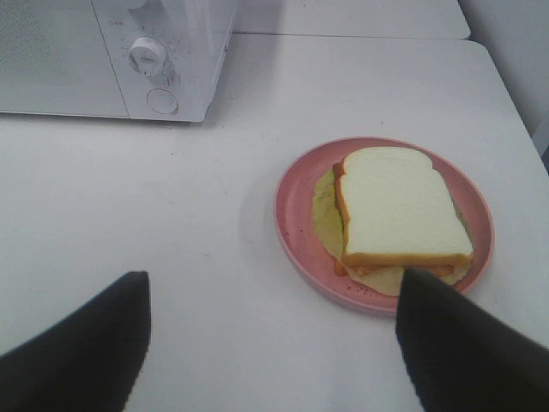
quick q: the point at x=446, y=15 farther from cam than the point at x=3, y=286?
(A) Yes
(B) No
Answer:
(A) Yes
Work out how far the plate at x=296, y=202 is from the camera's viewpoint.
(A) 1449 millimetres
(B) 2614 millimetres
(C) 445 millimetres
(D) 803 millimetres
Answer:
(C) 445 millimetres
Length of the straight line joining the plate at x=296, y=202 and the point at x=541, y=196?
(A) 259 millimetres
(B) 558 millimetres
(C) 121 millimetres
(D) 1201 millimetres
Answer:
(A) 259 millimetres
Need the farther of the sandwich at x=395, y=205 and the point at x=239, y=128 from the camera.
(A) the point at x=239, y=128
(B) the sandwich at x=395, y=205
Answer:
(A) the point at x=239, y=128
